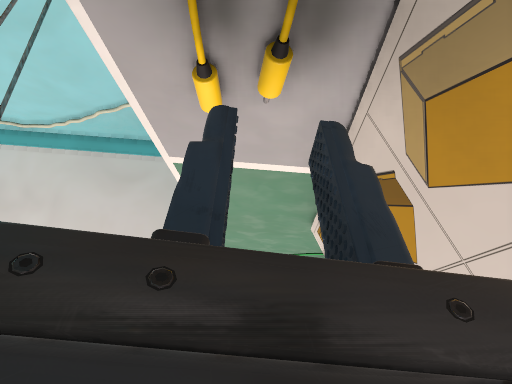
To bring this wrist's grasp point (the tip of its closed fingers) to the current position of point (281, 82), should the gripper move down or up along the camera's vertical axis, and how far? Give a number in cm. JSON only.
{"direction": "up", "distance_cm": 3.1}

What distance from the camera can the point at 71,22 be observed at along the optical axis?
137.3 centimetres

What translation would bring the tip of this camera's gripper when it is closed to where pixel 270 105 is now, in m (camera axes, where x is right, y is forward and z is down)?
(0.001, 0.073, -0.029)

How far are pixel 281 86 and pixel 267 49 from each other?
0.02m

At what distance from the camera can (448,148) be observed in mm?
149

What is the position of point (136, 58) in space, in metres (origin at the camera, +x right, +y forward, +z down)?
(-0.062, 0.195, -0.069)

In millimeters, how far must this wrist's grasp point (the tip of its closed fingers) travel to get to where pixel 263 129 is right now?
103

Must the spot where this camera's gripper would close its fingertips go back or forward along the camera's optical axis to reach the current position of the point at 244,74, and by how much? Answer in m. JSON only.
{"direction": "forward", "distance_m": 0.048}

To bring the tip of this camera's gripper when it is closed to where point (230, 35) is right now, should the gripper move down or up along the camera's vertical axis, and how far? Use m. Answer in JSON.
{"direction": "up", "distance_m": 0.049}

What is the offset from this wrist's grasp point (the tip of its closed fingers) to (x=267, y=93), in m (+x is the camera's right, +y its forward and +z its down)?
(-0.002, 0.040, -0.027)

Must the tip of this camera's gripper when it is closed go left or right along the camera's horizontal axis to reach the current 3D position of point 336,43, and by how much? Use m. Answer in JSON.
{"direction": "right", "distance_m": 0.029}

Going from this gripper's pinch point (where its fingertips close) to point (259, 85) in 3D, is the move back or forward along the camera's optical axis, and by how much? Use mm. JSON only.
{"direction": "forward", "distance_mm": 40}

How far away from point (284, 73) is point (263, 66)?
0.034 feet

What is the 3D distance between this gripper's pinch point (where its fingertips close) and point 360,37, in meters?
0.06

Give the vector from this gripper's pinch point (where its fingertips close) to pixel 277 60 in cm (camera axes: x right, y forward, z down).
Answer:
(0.2, 1.8, -3.6)

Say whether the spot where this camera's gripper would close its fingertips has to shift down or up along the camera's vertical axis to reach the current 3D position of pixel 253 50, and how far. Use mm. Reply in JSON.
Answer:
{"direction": "up", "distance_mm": 45}

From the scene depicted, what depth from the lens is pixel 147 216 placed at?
6.827 feet

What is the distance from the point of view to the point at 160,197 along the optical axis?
6.945 feet

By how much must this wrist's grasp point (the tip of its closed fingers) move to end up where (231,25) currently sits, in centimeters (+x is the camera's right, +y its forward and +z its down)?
(-1.8, 1.6, -5.1)

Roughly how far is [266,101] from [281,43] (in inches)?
1.82
